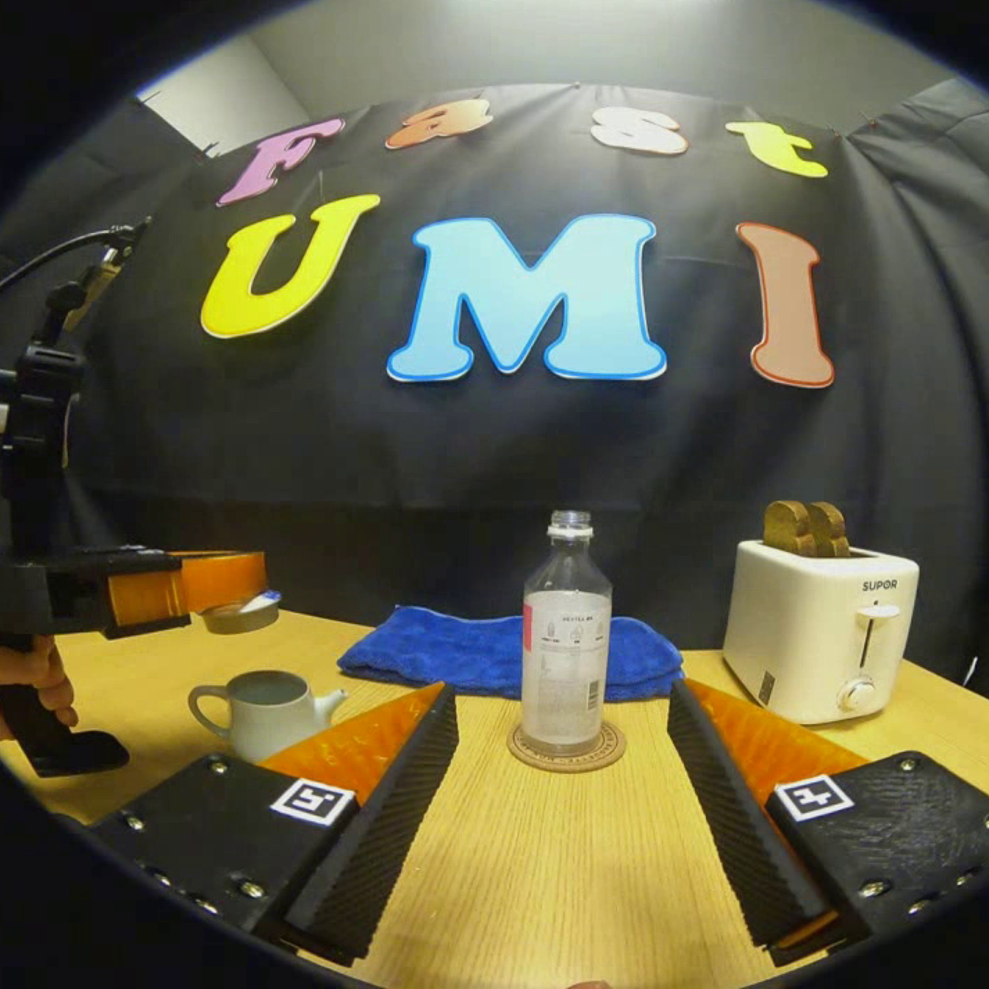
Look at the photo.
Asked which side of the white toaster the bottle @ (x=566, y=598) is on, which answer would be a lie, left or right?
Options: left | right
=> right
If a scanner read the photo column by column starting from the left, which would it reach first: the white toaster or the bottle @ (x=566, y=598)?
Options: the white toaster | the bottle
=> the bottle
